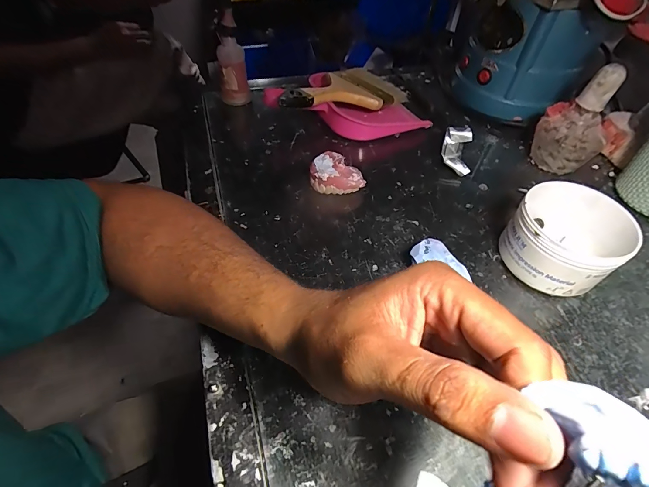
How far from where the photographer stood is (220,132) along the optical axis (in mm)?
455

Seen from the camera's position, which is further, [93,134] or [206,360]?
[93,134]

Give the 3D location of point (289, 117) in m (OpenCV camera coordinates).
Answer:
(-0.049, -0.177, 0.487)

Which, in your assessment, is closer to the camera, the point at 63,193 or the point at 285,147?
the point at 63,193

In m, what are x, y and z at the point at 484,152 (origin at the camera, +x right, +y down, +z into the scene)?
(0.210, -0.119, 0.454)

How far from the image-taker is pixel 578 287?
299 mm

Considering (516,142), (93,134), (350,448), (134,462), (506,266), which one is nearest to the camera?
(350,448)

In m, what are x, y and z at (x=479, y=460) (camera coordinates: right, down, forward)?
(0.103, 0.144, 0.230)

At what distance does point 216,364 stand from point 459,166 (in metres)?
0.34

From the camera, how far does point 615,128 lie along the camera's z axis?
0.44m

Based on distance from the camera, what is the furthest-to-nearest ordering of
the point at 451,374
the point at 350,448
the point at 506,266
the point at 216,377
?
the point at 506,266
the point at 216,377
the point at 350,448
the point at 451,374

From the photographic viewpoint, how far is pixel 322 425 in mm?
240

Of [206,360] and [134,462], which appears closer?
[206,360]

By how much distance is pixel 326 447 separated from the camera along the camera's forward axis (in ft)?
0.76

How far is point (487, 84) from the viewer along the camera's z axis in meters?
0.48

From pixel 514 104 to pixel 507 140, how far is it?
55mm

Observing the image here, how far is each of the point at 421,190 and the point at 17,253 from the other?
1.190 feet

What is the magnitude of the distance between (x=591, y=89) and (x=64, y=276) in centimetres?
52.2

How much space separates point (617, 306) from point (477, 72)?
34.6 centimetres

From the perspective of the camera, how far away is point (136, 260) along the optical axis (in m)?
0.25

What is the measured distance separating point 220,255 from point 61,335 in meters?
1.04

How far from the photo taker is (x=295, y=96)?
397mm

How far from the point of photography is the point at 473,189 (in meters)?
0.41
